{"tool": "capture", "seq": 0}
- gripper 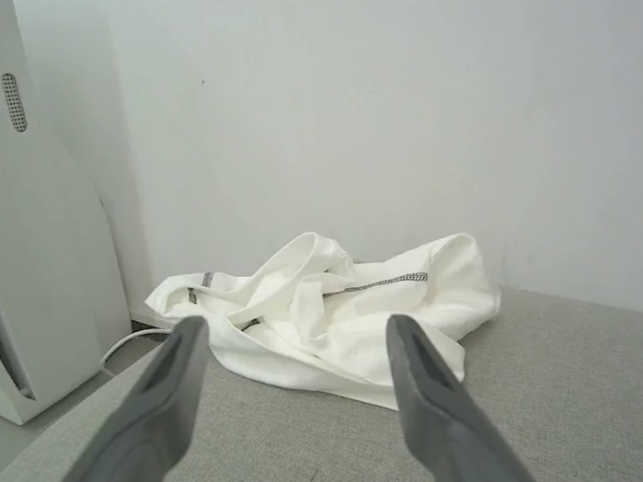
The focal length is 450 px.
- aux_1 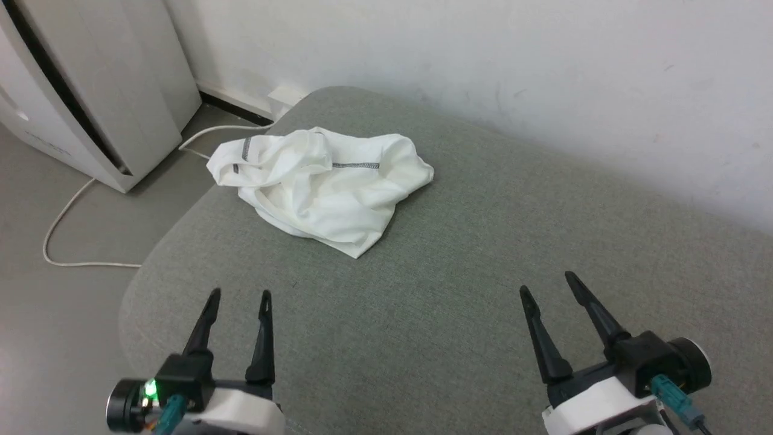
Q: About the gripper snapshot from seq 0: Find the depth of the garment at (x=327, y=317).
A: The garment at (x=327, y=317) sits about 36.1 cm away.
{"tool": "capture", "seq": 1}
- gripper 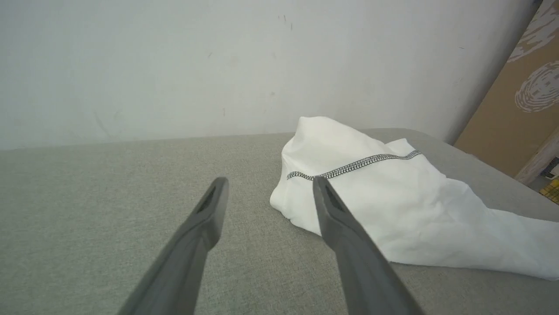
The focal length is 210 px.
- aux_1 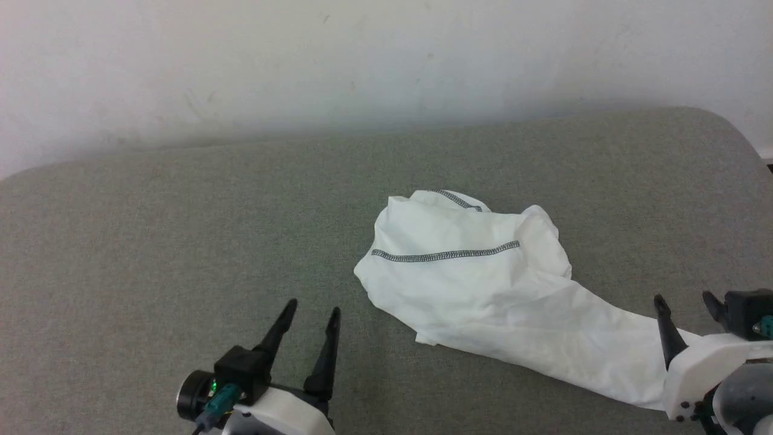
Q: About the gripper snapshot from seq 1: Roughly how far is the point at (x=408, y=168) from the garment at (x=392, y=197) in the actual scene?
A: Just about 3.5 cm.
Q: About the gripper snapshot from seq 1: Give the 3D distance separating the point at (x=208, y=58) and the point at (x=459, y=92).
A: Roughly 97.6 cm.
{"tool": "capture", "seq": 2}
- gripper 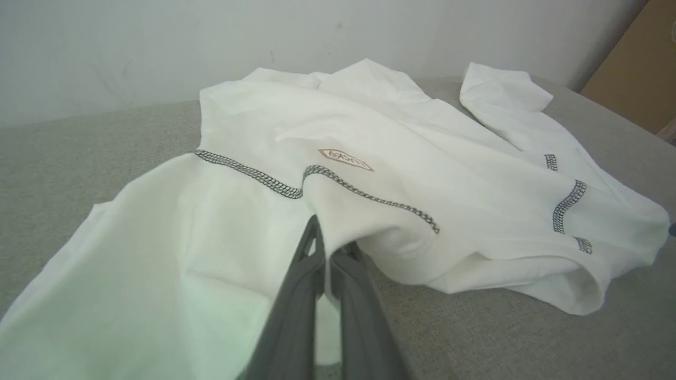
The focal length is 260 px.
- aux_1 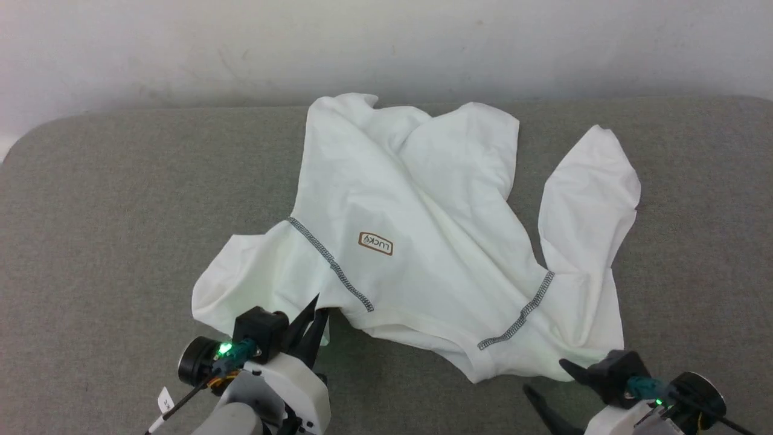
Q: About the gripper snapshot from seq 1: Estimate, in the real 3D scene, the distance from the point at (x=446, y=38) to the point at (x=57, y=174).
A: I'd say 100.1 cm.
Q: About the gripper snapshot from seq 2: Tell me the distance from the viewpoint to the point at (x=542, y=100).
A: Roughly 32.4 cm from the viewpoint.
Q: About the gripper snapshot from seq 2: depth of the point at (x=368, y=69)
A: Close to 35.9 cm.
